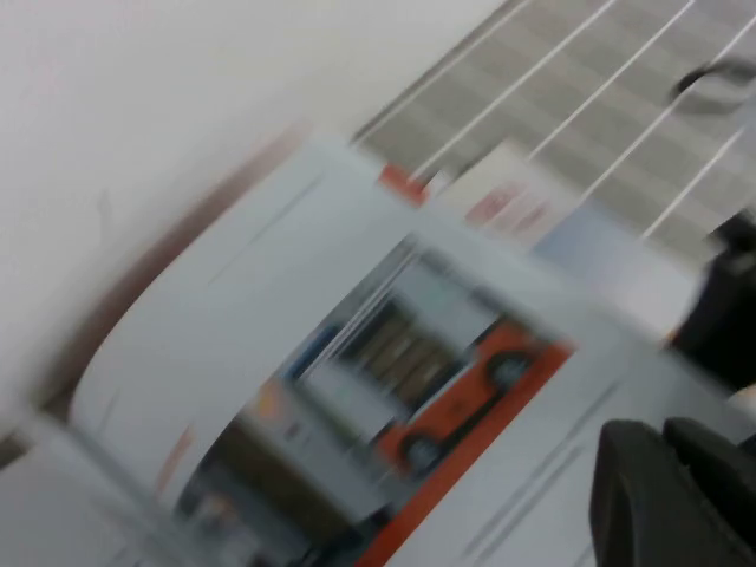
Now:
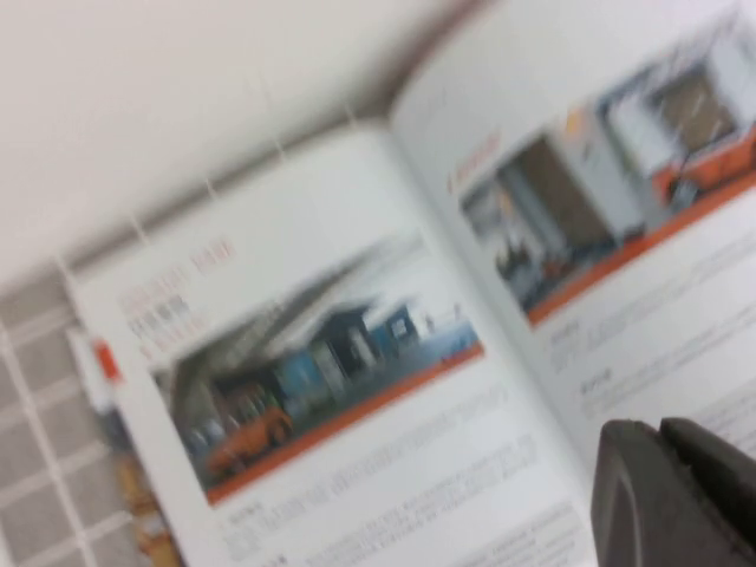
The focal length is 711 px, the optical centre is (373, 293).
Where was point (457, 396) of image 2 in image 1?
out of view
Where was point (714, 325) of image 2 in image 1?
out of view
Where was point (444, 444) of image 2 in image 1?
out of view
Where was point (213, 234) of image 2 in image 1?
out of view
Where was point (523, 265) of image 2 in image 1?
out of view
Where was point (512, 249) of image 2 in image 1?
out of view
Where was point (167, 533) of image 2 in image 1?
out of view
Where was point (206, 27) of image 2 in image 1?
out of view
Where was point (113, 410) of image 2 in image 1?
out of view
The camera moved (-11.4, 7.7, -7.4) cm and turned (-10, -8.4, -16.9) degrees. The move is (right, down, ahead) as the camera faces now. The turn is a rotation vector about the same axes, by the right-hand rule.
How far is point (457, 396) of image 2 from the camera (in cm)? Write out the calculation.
In image 1: out of view, so can't triangulate
Depth ≈ 38.1 cm
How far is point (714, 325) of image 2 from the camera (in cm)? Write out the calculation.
In image 1: out of view, so can't triangulate
Depth ≈ 35.3 cm
